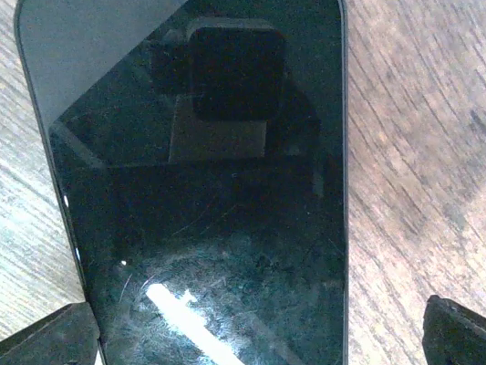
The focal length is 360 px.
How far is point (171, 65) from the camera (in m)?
0.080
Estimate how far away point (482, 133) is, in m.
0.103
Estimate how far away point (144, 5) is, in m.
0.077
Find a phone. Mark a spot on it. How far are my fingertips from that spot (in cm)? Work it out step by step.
Where the fingertips would meet: at (259, 322), depth ≈ 9.5 cm
Phone: at (187, 95), depth ≈ 8.3 cm
Ahead = object depth - fingertip depth = 8.3 - 9.5 = -1.2 cm
Right of the fingertips ≈ -1.7 cm
Down from the fingertips ≈ -5.7 cm
Straight-line distance = sqrt(ahead^2 + right^2 + down^2) = sqrt((-1.2)^2 + (-1.7)^2 + (-5.7)^2) = 6.1 cm
